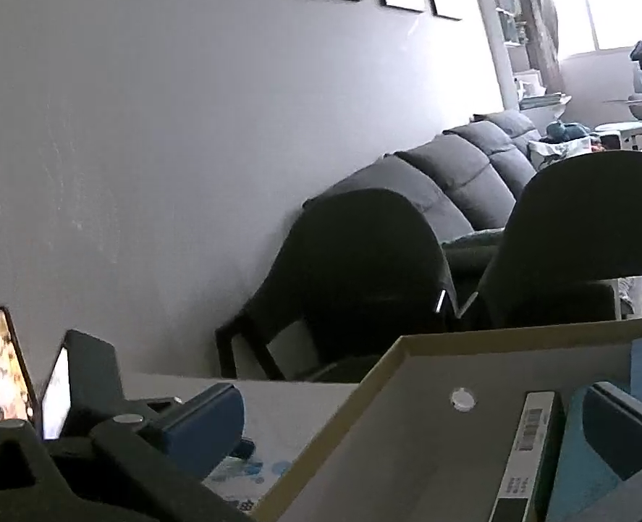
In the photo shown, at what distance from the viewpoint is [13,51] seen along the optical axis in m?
0.808

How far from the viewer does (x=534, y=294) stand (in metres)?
0.949

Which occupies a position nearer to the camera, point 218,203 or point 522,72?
point 218,203

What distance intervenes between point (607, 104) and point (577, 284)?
12.160ft

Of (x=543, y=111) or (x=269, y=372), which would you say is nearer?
(x=269, y=372)

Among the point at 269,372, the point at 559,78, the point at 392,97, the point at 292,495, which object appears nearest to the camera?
the point at 292,495

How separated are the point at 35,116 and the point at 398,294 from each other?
2.737ft

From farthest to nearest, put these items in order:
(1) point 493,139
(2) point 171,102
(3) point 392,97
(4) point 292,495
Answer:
(1) point 493,139 > (3) point 392,97 > (2) point 171,102 > (4) point 292,495

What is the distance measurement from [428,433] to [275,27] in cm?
137.1

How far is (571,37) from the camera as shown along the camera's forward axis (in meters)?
3.875

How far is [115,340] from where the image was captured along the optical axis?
974mm

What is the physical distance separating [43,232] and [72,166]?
5.36 inches

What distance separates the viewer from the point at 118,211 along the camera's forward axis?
3.296 ft

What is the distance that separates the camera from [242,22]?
52.72 inches

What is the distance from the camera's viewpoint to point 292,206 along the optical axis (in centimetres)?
148.4

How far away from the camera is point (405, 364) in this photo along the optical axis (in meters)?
0.345

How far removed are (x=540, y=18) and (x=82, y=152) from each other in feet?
13.236

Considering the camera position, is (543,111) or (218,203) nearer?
(218,203)

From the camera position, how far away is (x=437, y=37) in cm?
258.0

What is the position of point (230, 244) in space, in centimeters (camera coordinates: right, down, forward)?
(-21.5, -3.9, 127.0)

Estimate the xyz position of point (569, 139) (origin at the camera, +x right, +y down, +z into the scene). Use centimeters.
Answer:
(141.3, -71.2, 283.6)

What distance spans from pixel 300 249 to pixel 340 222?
0.119 metres

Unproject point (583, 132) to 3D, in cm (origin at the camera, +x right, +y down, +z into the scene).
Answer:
(151.0, -76.4, 283.2)
